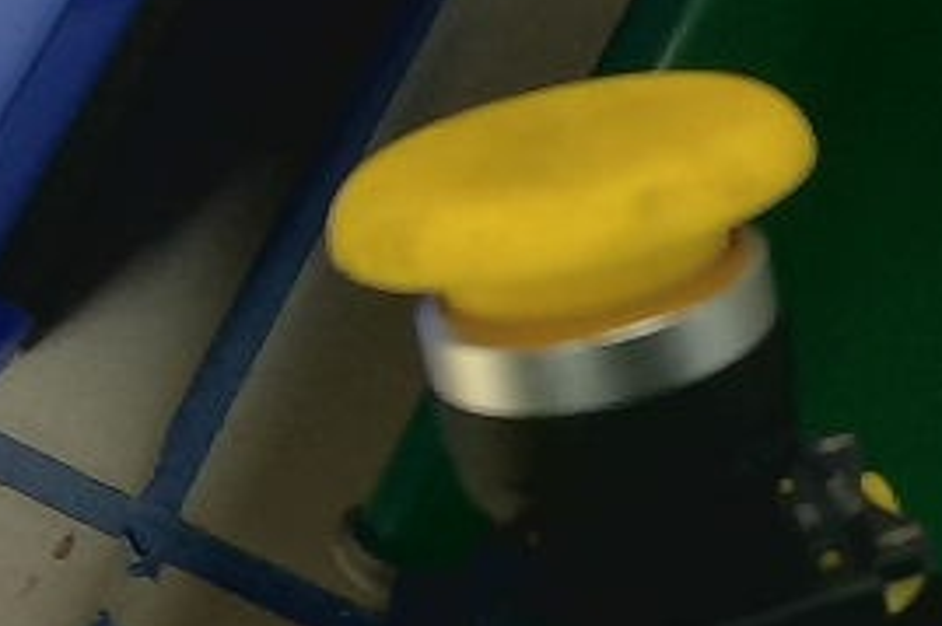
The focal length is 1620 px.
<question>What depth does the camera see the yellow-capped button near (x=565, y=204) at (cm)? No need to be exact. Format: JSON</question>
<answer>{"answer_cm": 13}</answer>
